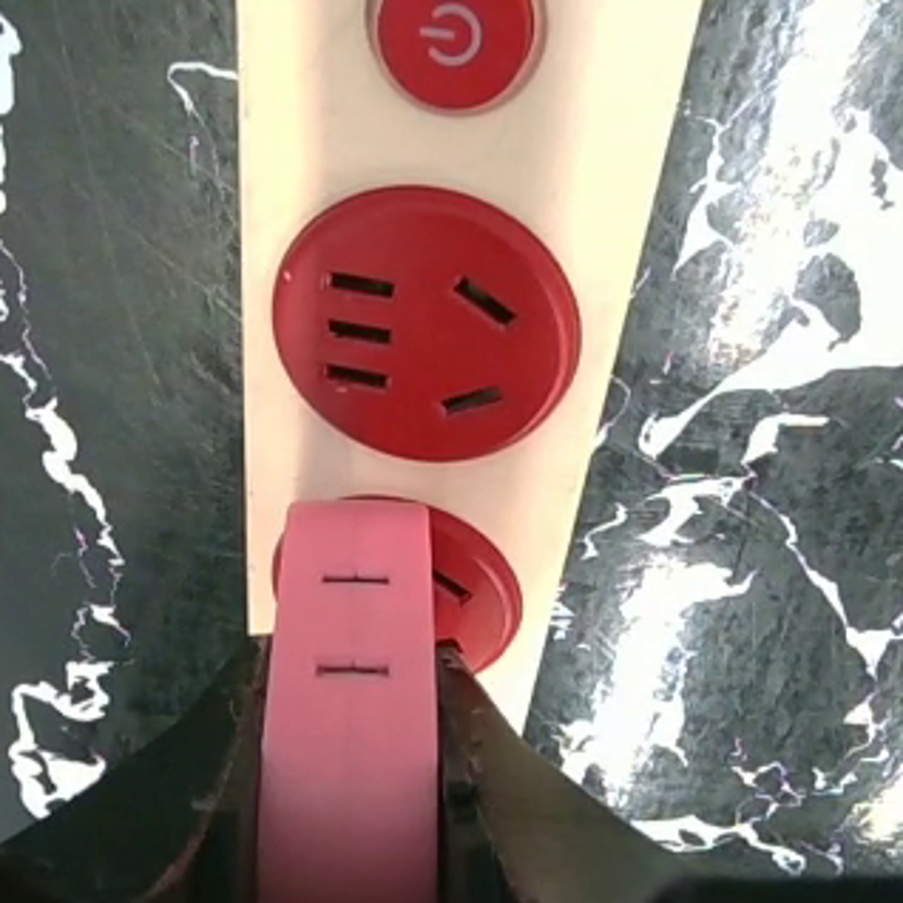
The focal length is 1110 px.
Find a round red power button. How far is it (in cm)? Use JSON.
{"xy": [455, 7], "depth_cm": 10.4}
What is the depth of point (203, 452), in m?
0.188
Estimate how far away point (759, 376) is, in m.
0.164
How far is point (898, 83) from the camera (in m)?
0.134
